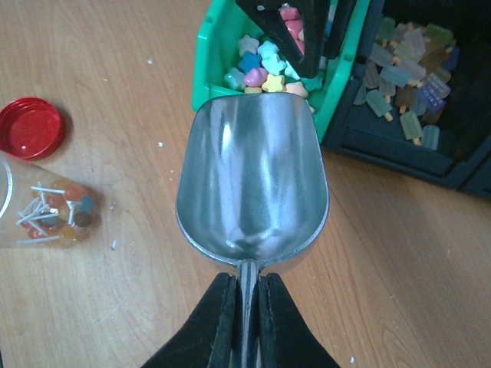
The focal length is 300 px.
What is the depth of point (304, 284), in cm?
26.6
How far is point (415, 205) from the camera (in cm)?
28.0
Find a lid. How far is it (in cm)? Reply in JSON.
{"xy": [31, 126], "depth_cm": 29.9}
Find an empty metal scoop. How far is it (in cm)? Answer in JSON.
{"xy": [253, 176], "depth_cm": 12.1}
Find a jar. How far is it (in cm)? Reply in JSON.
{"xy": [42, 215], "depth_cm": 21.7}
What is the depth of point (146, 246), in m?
0.274
